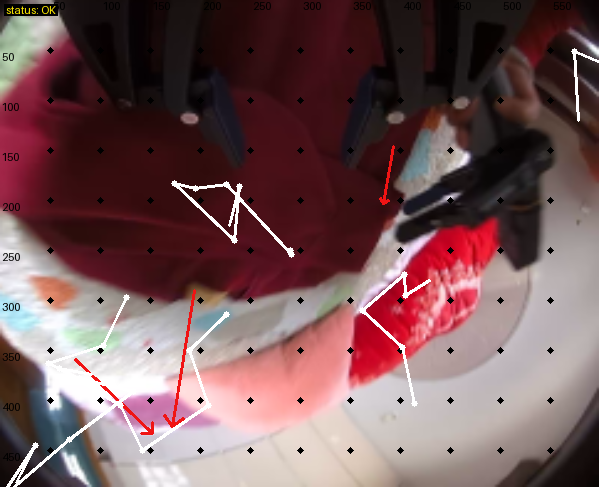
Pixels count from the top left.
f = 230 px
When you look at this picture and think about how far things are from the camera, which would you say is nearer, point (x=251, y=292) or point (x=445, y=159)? Point (x=251, y=292)
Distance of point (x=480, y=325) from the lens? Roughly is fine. Approx. 1016 mm
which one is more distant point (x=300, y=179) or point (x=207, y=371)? Point (x=207, y=371)
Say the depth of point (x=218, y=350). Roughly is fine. Approx. 328 mm
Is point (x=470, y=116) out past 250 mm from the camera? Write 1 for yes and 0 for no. 0
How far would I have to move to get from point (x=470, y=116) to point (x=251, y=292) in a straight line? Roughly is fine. Approx. 288 mm
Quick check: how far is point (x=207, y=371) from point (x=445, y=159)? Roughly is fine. Approx. 581 mm
